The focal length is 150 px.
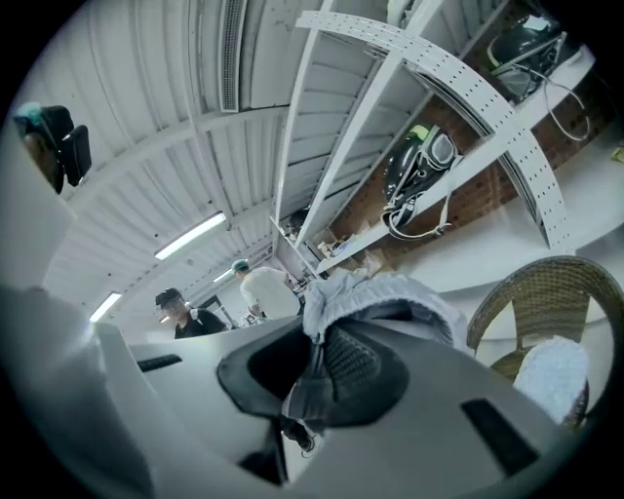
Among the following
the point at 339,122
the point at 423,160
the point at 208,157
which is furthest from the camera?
the point at 208,157

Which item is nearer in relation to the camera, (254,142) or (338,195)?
(338,195)

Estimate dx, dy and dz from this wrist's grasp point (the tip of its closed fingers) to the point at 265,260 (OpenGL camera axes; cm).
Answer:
(-194.3, -57.2, -515.3)

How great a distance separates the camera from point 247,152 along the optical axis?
5.899 feet

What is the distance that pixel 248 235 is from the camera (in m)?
4.034

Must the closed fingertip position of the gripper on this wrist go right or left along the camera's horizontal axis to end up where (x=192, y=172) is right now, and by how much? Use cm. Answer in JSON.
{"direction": "left", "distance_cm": 160.7}

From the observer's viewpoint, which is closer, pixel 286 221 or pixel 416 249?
pixel 416 249

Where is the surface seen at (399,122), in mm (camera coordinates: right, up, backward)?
(533, 800, -722)

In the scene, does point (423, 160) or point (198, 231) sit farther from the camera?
point (198, 231)

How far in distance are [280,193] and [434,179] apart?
50.83 inches

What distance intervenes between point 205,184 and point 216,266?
3.227 m

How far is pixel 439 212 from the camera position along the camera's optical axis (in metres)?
0.988

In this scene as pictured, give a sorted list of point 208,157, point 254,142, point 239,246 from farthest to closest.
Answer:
point 239,246 → point 254,142 → point 208,157

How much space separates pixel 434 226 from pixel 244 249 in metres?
4.960

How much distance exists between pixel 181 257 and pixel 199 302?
310.0 cm

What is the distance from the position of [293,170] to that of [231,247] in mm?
3544

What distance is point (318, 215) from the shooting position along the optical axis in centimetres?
130.7

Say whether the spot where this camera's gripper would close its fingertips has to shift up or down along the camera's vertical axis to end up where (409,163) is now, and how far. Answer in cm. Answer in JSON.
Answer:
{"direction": "up", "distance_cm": 38.8}

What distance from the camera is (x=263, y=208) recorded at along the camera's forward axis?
308.6 cm

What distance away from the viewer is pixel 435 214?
3.357ft

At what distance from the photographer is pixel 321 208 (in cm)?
117.1

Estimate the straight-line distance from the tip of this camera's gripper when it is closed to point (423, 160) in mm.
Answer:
676

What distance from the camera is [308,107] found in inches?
28.75

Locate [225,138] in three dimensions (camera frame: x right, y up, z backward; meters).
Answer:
(-1.137, 1.296, -1.397)

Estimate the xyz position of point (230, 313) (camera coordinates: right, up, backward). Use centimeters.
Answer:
(-296.2, -235.5, -426.2)

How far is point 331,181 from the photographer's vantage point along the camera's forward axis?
84.3 cm

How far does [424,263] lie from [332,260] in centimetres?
76.2
